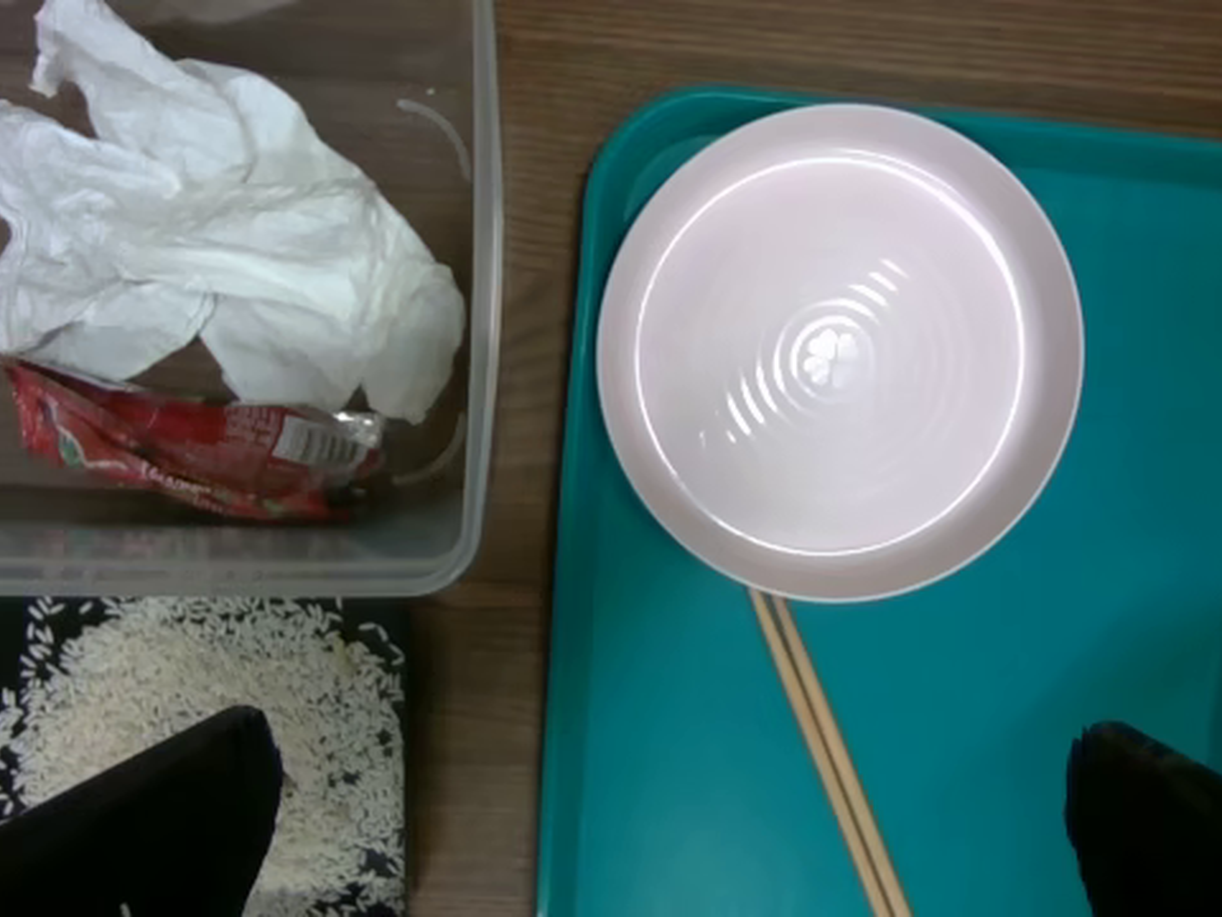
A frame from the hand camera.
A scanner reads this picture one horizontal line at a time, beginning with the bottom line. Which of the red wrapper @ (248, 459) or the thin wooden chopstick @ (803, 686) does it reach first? the thin wooden chopstick
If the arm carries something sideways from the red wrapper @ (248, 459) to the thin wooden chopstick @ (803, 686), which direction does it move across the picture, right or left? right
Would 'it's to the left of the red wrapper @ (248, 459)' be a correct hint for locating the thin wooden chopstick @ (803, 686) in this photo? no
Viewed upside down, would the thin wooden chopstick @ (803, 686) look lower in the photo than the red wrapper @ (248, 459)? no
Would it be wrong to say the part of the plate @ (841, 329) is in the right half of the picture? no
